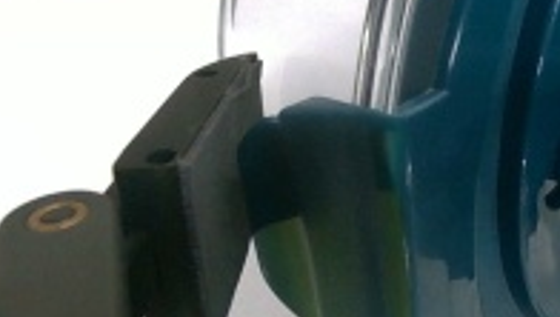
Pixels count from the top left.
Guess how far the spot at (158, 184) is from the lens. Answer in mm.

78 millimetres

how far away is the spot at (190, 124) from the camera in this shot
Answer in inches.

3 inches

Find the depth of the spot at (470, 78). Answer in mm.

78 millimetres

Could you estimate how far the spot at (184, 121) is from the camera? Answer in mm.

88 millimetres

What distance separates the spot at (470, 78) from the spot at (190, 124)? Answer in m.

0.04 metres

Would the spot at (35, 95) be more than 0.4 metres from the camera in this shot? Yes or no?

No

